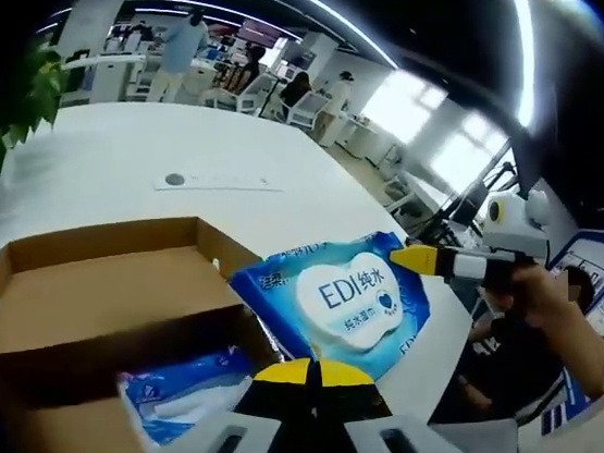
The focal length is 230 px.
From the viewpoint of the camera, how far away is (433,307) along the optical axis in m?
0.484

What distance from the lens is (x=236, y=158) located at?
1.870 feet

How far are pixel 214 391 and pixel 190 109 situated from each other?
90.5 cm

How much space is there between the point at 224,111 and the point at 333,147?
3492mm

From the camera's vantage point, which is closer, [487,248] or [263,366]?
[263,366]

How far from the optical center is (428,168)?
3.661 meters

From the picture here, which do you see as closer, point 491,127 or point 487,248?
point 487,248

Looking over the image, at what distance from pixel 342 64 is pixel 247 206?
591.9 centimetres

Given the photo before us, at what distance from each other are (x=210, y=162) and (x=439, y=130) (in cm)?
438.0

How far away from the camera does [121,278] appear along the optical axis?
0.568ft

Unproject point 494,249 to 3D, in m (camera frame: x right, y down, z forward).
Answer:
(0.206, 0.018, 0.181)

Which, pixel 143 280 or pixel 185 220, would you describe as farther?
pixel 185 220

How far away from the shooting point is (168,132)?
0.526 m

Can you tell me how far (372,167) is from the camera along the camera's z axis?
435.8 cm

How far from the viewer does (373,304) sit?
0.165 metres

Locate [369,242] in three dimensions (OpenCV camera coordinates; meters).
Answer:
(0.064, 0.014, 0.211)

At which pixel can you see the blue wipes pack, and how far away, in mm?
(350, 302), 155 mm

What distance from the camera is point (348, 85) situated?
2872 mm
